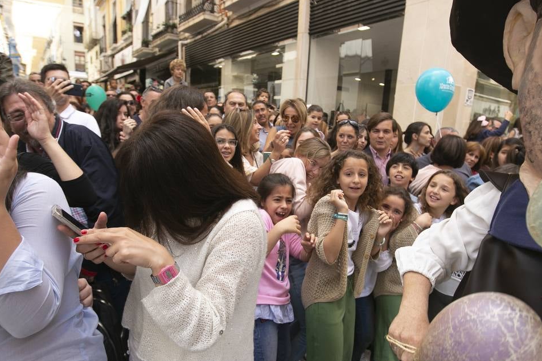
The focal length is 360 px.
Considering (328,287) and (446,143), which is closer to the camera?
(328,287)

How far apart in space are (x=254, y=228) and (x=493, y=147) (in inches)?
155

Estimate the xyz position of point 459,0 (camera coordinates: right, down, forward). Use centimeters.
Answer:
(55, -52, 110)

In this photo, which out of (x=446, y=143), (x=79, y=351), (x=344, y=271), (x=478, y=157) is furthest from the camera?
(x=478, y=157)

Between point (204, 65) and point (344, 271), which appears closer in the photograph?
point (344, 271)

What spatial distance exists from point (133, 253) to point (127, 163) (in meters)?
0.35

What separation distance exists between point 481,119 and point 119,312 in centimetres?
523

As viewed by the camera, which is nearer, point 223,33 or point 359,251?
point 359,251

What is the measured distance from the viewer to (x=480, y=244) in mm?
980

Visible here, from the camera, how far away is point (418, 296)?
0.98 metres

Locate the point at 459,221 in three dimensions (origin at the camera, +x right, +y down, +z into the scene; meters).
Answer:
(0.57, 0.13, 1.08)

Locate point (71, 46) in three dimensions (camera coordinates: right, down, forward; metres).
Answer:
(-21.65, -14.36, 40.53)

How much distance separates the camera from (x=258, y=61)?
12.0 meters

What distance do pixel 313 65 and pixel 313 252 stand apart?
25.8 feet

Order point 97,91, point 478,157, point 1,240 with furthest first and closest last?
point 97,91 → point 478,157 → point 1,240

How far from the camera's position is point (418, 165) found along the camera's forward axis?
11.7 feet

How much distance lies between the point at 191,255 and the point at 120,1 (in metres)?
28.2

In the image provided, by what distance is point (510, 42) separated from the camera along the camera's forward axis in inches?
38.3

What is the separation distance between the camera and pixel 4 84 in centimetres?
230

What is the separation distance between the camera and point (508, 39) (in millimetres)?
983

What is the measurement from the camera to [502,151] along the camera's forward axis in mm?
3781

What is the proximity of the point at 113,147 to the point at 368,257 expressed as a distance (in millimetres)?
2750

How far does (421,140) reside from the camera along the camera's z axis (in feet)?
14.4
